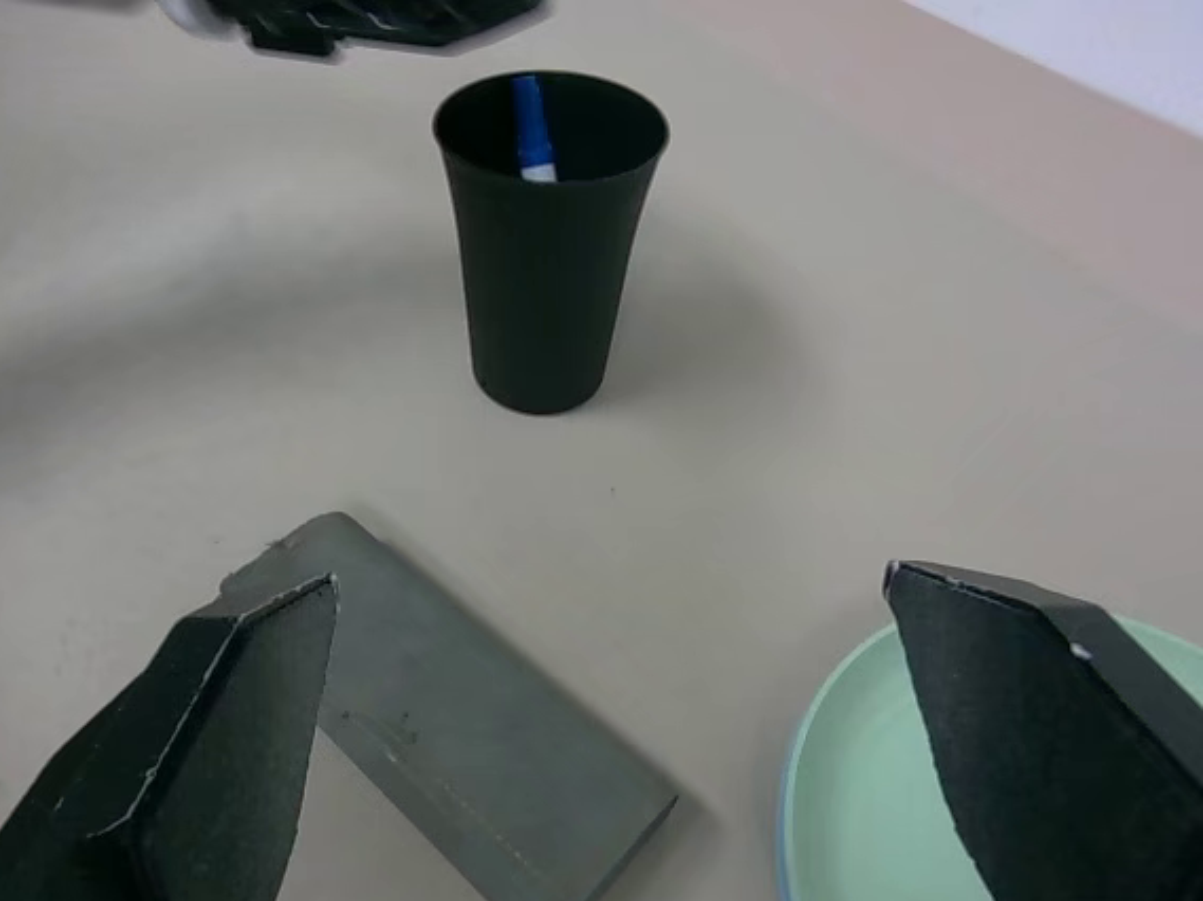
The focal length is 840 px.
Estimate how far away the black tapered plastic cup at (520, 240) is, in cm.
32.0
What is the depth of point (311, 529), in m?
0.29
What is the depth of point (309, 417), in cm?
34.5
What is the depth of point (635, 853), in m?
0.24
